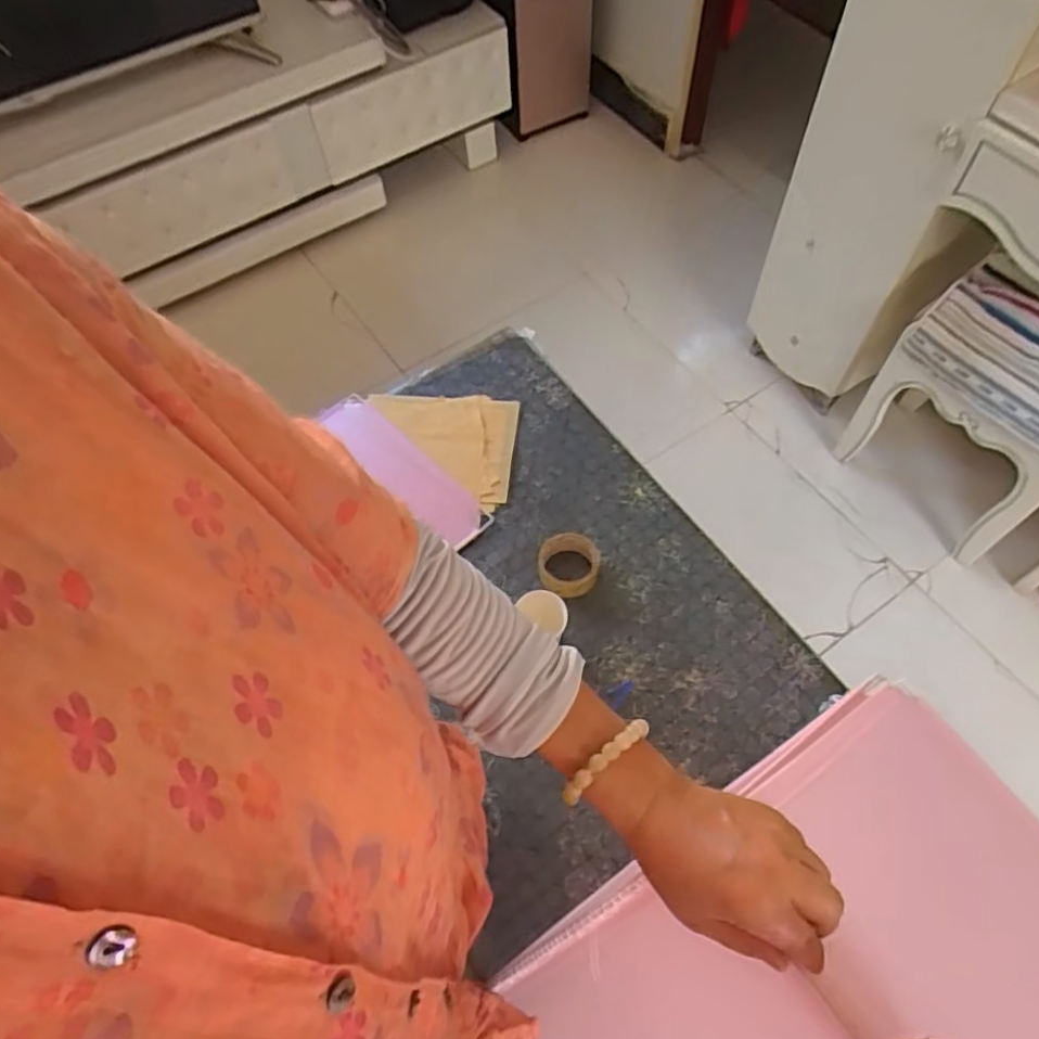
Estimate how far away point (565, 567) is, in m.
0.965
